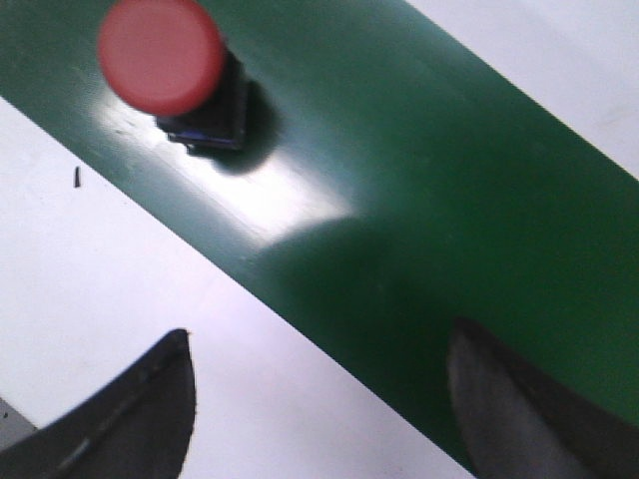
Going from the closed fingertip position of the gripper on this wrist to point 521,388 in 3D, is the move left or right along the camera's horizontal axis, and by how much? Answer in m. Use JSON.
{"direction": "right", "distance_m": 0.033}

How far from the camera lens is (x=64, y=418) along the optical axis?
7.8cm

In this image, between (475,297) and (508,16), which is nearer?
(475,297)

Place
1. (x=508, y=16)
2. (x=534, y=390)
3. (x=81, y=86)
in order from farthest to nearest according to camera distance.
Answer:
(x=508, y=16), (x=81, y=86), (x=534, y=390)

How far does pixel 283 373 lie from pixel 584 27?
0.889 feet

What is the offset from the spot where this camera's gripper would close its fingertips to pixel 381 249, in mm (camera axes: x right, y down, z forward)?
(27, -22, 110)

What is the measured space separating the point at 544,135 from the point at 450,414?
0.442 ft

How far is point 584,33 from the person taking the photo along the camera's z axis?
0.287 m

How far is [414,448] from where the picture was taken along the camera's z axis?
297mm

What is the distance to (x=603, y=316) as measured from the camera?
0.223m

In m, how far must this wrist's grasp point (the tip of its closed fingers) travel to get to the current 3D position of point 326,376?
0.188

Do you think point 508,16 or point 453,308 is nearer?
point 453,308

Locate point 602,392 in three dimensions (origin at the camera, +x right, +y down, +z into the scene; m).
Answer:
(0.127, 0.074, 0.223)

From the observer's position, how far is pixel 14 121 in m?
0.294

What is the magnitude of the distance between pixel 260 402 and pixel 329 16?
0.718 feet

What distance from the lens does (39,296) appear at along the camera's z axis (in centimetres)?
29.3

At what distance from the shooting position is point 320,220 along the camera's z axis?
0.228 meters

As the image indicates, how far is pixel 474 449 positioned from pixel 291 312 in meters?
0.134

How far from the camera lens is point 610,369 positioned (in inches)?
8.78

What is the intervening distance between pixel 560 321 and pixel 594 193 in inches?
2.37

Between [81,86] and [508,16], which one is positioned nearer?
[81,86]

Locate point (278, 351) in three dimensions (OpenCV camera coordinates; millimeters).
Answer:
(-27, 75, 298)

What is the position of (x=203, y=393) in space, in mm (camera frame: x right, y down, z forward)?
(-72, 100, 297)

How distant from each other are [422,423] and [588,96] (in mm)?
206

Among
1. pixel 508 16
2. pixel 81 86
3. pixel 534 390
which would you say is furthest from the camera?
pixel 508 16

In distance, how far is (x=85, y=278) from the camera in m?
0.294

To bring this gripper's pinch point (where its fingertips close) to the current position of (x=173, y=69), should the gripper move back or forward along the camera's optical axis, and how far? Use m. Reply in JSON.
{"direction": "forward", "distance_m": 0.036}
